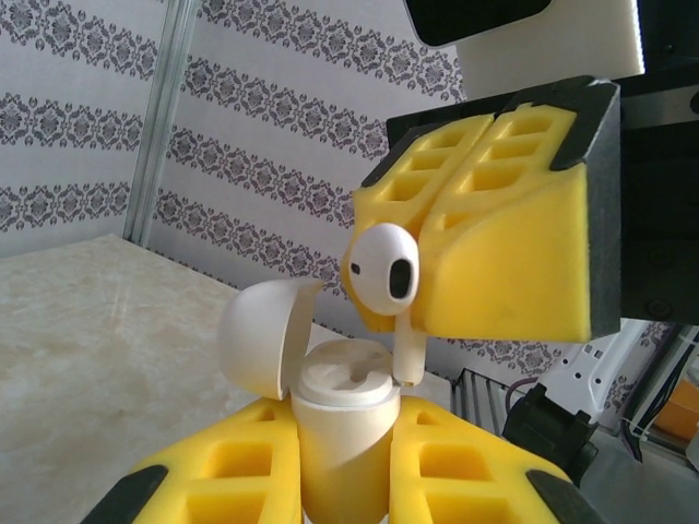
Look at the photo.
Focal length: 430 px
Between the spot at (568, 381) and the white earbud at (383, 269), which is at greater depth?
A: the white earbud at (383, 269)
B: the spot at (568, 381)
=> B
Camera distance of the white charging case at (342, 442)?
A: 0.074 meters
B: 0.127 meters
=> A
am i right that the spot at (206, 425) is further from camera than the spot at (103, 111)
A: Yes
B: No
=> B
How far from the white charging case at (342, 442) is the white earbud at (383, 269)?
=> 0.031 meters
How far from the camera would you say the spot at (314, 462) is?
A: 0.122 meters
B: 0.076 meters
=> B
